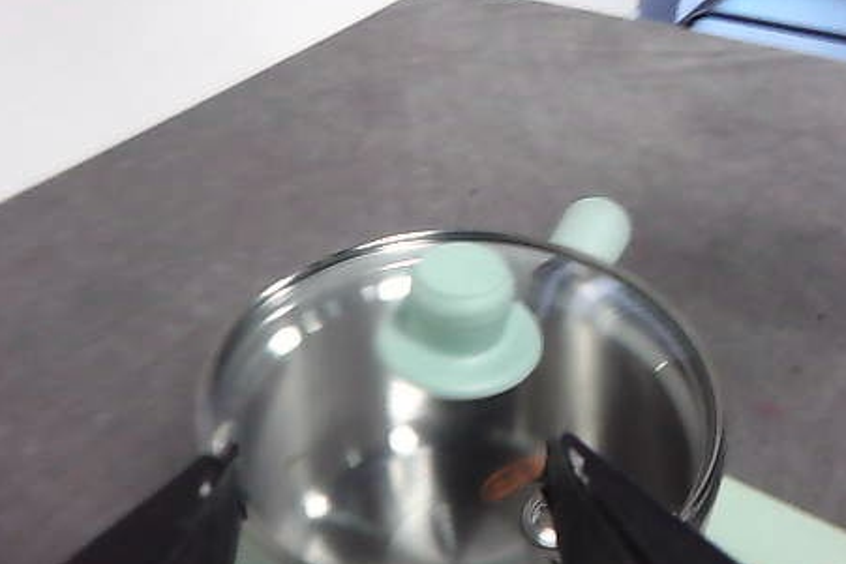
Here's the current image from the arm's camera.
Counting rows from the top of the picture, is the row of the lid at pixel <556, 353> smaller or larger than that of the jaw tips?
smaller
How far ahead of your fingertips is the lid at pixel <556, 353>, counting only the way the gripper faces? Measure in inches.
7.0 inches
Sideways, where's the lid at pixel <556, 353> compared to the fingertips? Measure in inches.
right: 2.3 inches
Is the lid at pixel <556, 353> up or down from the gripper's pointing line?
down
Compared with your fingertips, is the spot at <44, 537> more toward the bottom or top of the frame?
bottom
